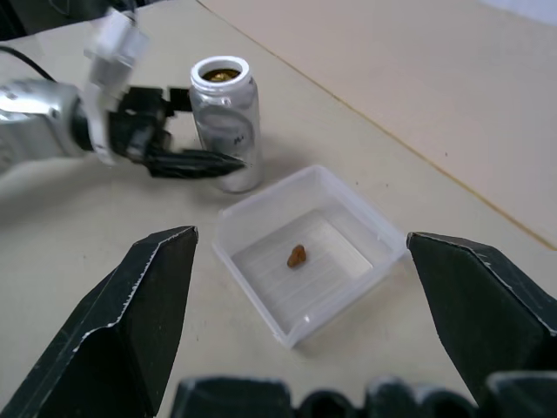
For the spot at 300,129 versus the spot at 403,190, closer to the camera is the spot at 403,190.
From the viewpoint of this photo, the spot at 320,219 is 29.0 cm away.
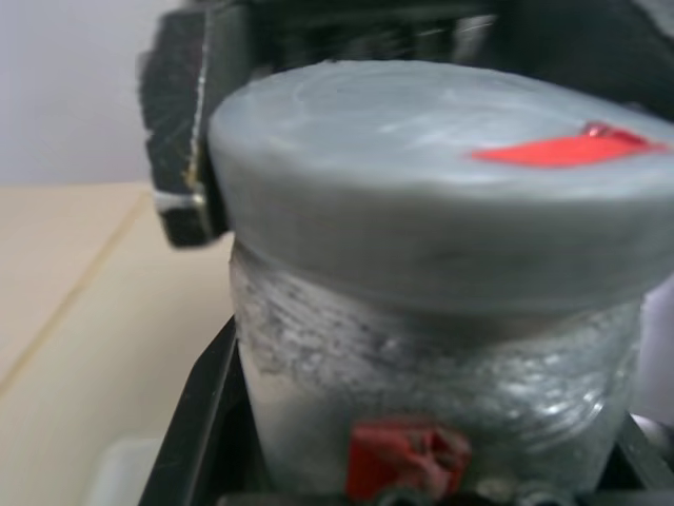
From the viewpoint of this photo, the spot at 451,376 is 5.7 cm away.
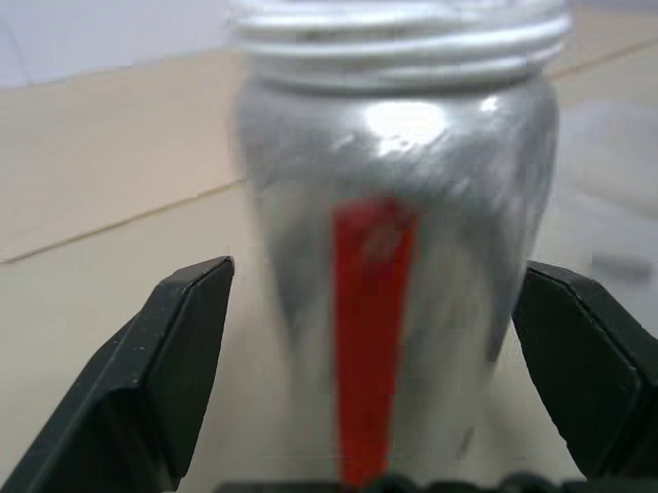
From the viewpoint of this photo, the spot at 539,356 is 8.2 cm away.
